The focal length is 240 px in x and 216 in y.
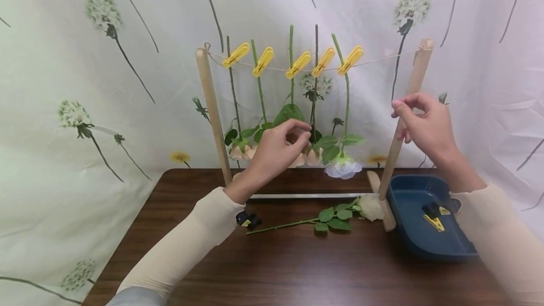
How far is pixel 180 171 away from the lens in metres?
0.814

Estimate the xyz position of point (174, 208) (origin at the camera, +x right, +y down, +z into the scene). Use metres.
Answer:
(-0.271, 0.172, 0.690)

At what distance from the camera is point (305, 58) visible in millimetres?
390

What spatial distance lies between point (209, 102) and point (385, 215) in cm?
52.2

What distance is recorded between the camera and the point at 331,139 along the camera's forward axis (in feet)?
1.710

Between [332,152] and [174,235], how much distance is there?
0.360 meters

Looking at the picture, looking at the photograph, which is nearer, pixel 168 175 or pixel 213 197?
pixel 213 197

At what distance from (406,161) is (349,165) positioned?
0.242 m

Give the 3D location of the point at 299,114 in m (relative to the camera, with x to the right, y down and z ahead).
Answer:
(0.057, -0.087, 0.482)

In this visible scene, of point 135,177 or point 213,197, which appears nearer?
point 213,197

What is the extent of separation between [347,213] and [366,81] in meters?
0.362

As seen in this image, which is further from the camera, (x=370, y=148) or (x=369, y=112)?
(x=370, y=148)

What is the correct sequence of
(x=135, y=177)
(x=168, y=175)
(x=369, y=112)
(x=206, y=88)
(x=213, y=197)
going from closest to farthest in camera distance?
(x=213, y=197) < (x=206, y=88) < (x=369, y=112) < (x=135, y=177) < (x=168, y=175)

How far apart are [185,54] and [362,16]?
37.0cm

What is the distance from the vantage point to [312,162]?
0.552m

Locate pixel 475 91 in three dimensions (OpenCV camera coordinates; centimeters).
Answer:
(49.4, -16.6, 55.4)

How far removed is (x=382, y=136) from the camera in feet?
2.054

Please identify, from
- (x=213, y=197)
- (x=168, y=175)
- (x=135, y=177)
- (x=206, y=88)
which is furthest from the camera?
(x=168, y=175)

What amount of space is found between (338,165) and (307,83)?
8.39 inches

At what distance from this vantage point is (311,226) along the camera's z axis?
617mm

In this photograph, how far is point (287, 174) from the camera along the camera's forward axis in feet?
2.384

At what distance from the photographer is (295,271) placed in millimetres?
535

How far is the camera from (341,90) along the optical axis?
51.1cm
